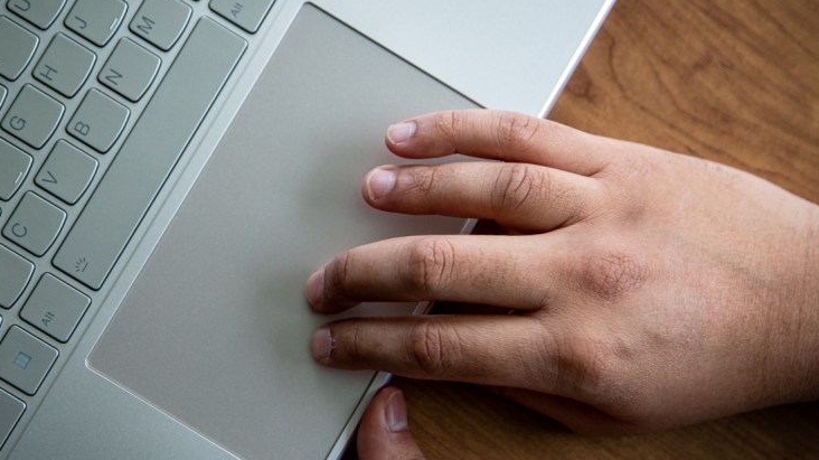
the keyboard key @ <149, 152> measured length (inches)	3.6
